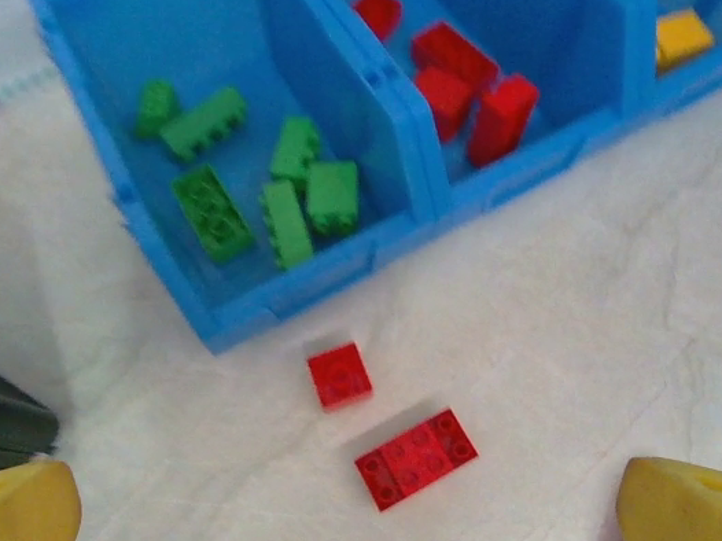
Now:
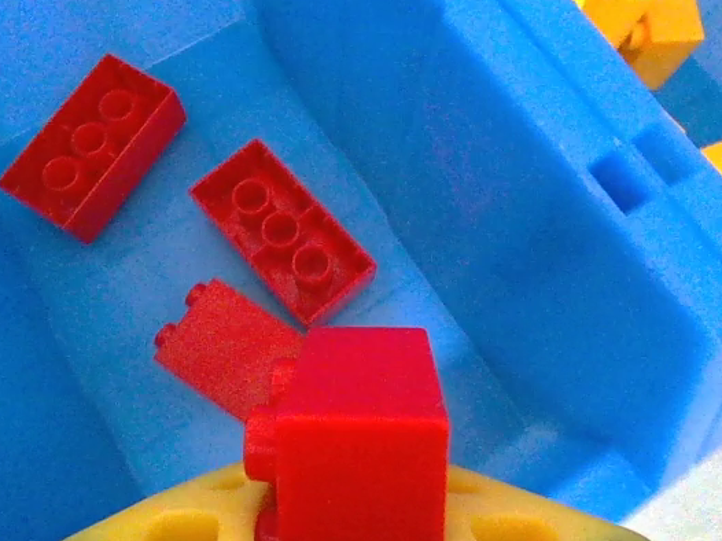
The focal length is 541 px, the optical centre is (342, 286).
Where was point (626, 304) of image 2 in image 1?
[602, 16]
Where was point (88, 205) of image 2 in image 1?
hidden
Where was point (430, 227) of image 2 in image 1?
[525, 47]
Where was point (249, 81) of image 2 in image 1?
[429, 9]
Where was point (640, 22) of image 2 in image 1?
out of view
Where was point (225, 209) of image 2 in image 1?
[427, 51]
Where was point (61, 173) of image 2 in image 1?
hidden
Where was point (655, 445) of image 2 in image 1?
[618, 83]
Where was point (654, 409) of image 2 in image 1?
[616, 62]
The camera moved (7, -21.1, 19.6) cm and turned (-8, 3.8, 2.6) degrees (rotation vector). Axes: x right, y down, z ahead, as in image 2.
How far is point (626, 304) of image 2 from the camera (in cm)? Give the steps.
Same point in image 1: (602, 16)
Lens distortion: small
Corrected for the turn = (602, 16) rotated by (8, -3.8, -2.6) degrees = (564, -88)
Parallax in y = -88 − 304 = -392 px
Pixels from centre = -88 − 286 = -374 px
Depth = (focal length × move down − pixels from centre × move ahead) / parallax = (541 × (-21.1) − (-374) × 19.6) / (-392) = (-11415.1 − (-7330.4)) / (-392) = -4084.7 / (-392) = 10.4 cm
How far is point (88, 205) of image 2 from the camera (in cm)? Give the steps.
Same point in image 1: hidden, so can't triangulate
Estimated depth ≈ 18.8 cm
